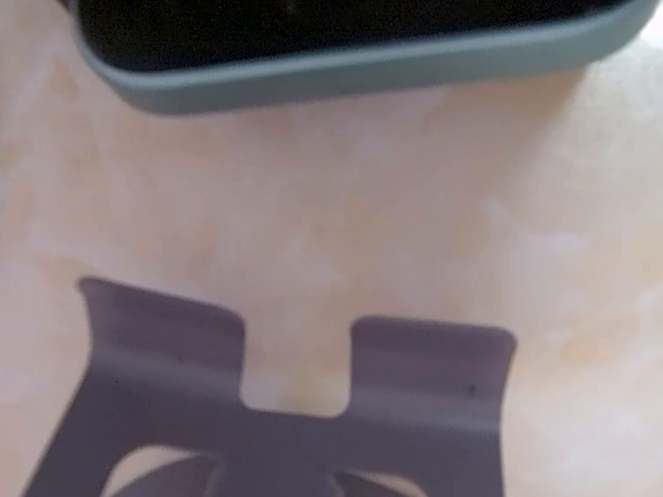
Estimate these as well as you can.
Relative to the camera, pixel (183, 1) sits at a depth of 3 inches.
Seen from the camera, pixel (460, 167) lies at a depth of 4 inches.
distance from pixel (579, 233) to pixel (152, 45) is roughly 3 inches
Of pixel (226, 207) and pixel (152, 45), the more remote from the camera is pixel (226, 207).
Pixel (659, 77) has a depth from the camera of 4 inches.
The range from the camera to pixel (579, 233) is 4 inches.
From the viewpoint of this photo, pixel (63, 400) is 4 inches away.
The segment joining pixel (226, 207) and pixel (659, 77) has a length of 3 inches.
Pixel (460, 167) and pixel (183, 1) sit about 2 inches from each other.
